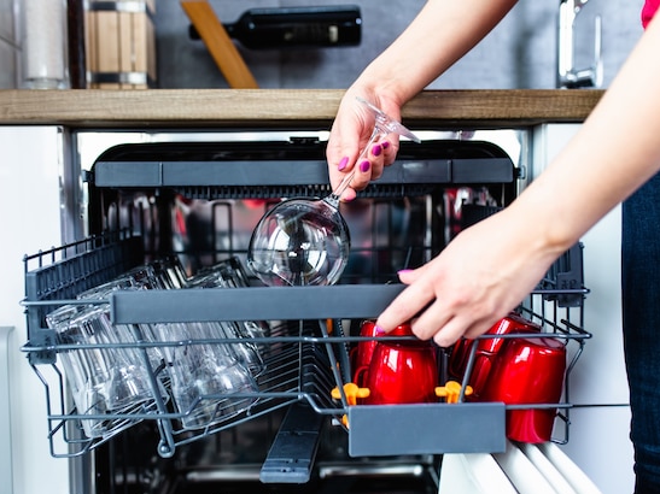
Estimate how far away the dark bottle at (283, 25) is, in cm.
135.3
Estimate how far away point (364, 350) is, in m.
0.754
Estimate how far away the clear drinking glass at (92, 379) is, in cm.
71.7
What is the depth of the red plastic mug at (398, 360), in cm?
66.5
